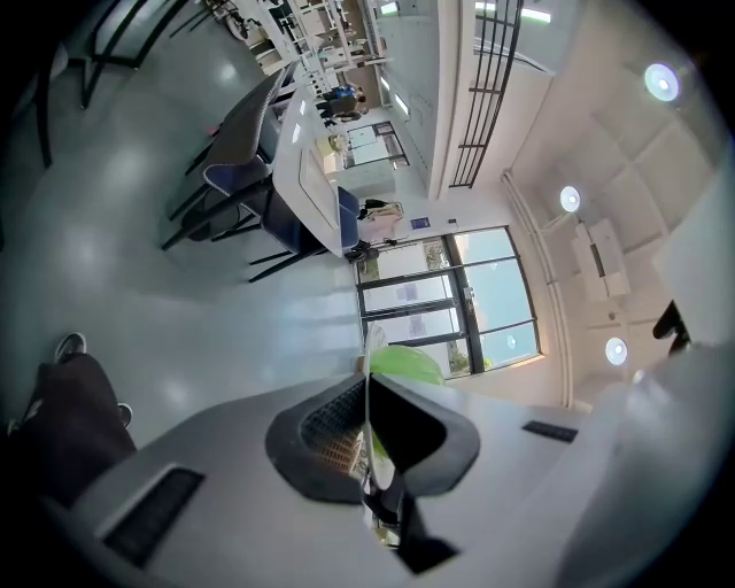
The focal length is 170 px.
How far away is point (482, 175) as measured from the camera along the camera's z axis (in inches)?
142.87

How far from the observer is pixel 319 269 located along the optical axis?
249.5 centimetres

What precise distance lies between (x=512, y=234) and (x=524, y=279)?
1273 mm

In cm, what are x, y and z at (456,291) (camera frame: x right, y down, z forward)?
(222.7, 0.1, 398.6)

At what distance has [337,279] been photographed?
10.267 ft

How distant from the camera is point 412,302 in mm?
4163

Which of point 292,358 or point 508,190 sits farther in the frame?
point 508,190

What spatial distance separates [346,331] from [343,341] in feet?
0.86

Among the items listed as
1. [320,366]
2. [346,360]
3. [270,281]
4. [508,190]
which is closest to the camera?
[270,281]

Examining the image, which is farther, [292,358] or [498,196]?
[498,196]

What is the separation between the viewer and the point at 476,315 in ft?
12.49

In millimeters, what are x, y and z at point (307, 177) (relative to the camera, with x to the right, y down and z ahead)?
(-251, -488, 649)

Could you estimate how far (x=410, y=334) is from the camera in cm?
407.2

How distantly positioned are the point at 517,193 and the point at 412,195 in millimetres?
2868

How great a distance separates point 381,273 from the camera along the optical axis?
170.97 inches

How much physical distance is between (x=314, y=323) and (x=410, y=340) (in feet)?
8.94

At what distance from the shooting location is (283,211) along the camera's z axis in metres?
0.98
